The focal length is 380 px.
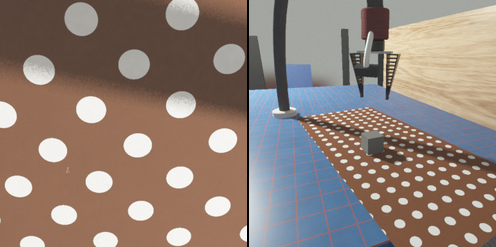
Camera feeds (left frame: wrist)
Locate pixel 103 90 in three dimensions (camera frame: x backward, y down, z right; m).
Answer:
(-0.202, -0.018, -0.011)

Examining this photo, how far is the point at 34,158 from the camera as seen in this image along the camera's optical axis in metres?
0.222

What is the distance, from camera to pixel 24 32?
18.6 centimetres

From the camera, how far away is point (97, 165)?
225mm

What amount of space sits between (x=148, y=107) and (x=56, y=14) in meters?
0.068

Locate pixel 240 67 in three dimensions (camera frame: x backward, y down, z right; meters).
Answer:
(-0.196, -0.029, 0.061)

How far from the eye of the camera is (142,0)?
0.180 m

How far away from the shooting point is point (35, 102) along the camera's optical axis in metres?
0.205

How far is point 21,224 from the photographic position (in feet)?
0.807

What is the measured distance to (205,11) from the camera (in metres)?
0.182

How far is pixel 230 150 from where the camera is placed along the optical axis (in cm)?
22.1

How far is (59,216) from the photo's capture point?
243 millimetres

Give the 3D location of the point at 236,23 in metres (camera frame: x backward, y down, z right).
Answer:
(-0.185, -0.049, 0.055)
